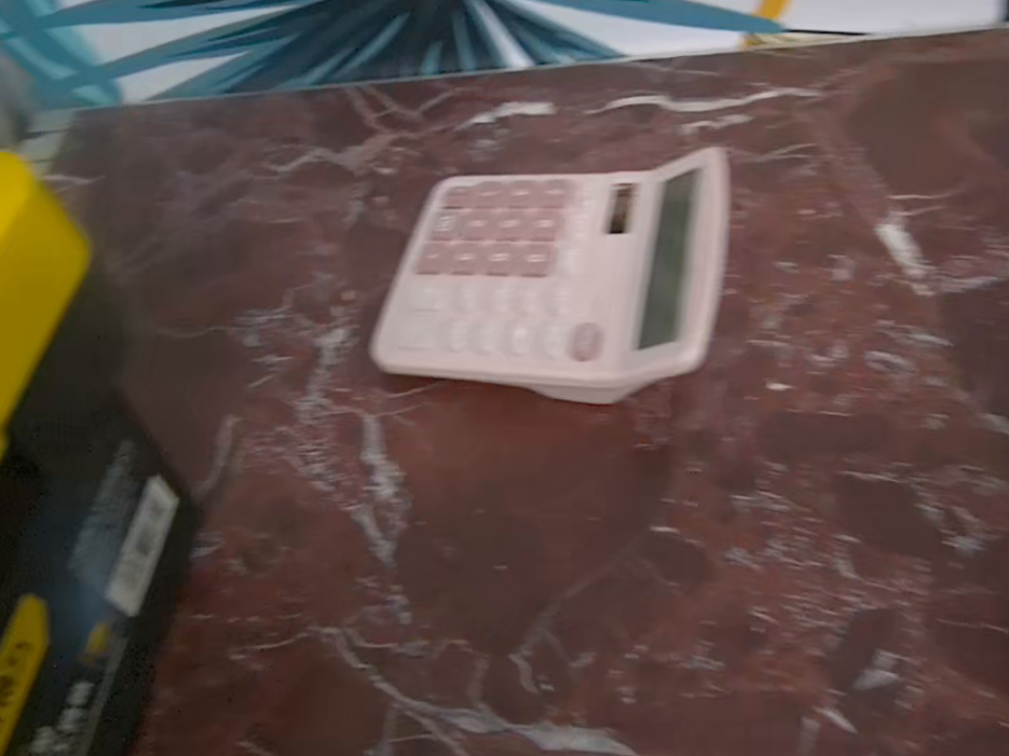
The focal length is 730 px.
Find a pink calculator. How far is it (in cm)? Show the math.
Location: (564, 274)
Edge pixels: (384, 306), (723, 268)
Span in the image = √((723 − 384)² + (306 − 268)²) = 341 px
Actual span ≈ 14.9 cm
Distance = focal length × actual span ÷ span in the image = 730 × 14.9 ÷ 341 = 31.9 cm
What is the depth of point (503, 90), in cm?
44.2
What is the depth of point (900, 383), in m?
0.304
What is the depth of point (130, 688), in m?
0.247
